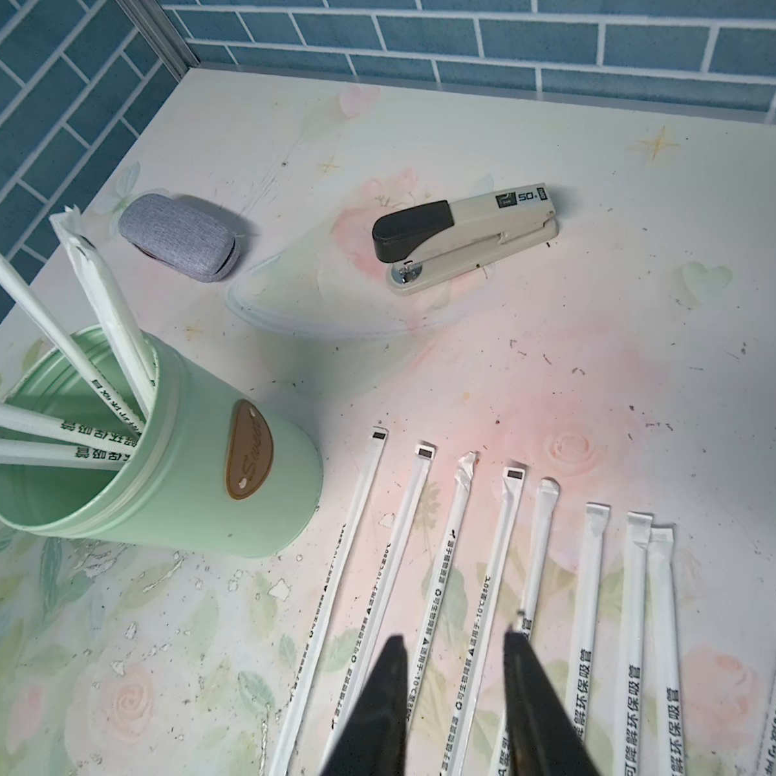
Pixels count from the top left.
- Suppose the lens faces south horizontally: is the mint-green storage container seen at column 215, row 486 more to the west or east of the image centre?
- East
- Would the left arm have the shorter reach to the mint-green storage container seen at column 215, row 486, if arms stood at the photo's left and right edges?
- Yes
